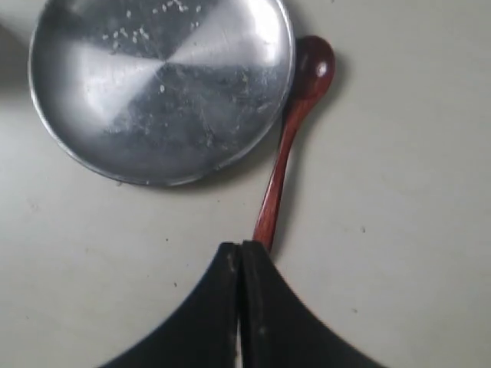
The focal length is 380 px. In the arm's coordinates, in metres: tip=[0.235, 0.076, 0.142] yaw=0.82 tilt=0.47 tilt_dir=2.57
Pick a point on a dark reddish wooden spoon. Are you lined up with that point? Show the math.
Dark reddish wooden spoon: pixel (316, 61)
Where the gripper would land: (257, 235)
Error right in the picture ≈ 0.041 m
Error up in the picture ≈ 0.129 m
Picture right, in the arm's axes = (cos(yaw), sin(yaw)) = (cos(0.82), sin(0.82)) = (0.682, 0.731)
Picture up, in the arm's axes = (-sin(yaw), cos(yaw)) = (-0.731, 0.682)
Move = error right × picture right + error up × picture up = 0.041 × (0.682, 0.731) + 0.129 × (-0.731, 0.682) = (-0.066, 0.118) m
New position = tip + move = (0.235, 0.076) + (-0.066, 0.118) = (0.169, 0.194) m
Length of the move = √((-0.066)² + 0.118²) = 0.135 m
Lined up (within 0.02 m)? 0.135 ≥ 0.02, so no
